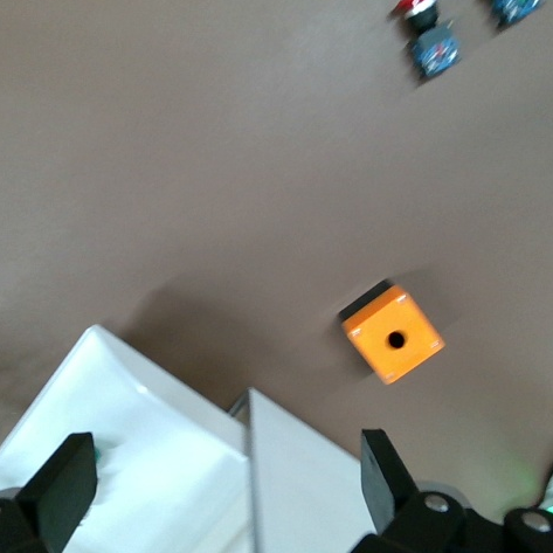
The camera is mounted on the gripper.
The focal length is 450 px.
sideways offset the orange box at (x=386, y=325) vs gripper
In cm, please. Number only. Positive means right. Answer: 14.8
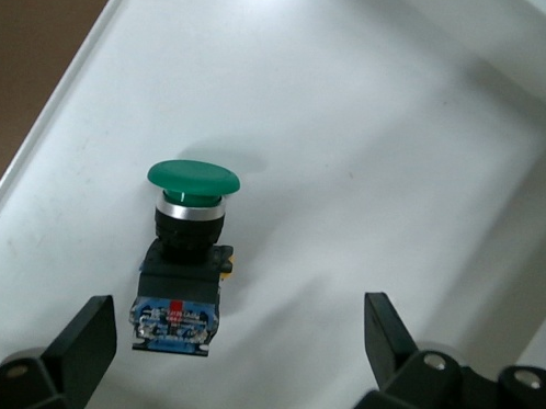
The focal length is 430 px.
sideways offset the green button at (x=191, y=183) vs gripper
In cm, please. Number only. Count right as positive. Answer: -1.8
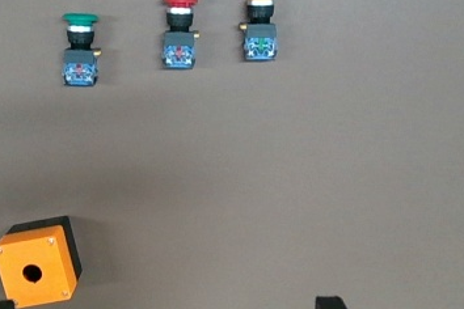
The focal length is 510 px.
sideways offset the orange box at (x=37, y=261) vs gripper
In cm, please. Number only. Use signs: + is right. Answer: -16.5
